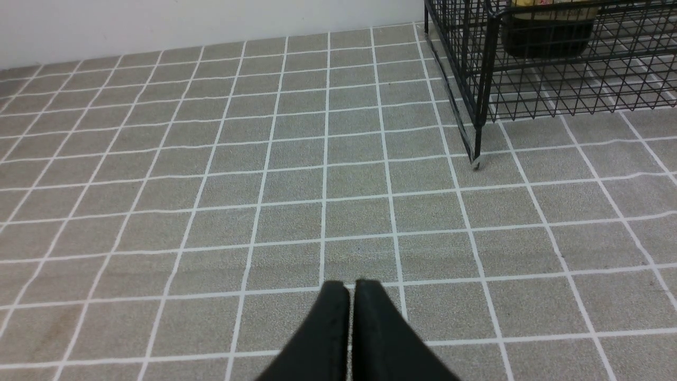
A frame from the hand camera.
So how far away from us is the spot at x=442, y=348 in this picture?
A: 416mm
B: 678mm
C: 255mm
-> C
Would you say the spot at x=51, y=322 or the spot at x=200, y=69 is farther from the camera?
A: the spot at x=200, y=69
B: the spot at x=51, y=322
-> A
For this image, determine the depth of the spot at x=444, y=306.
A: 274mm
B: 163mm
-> A
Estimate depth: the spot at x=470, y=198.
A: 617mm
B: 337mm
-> B
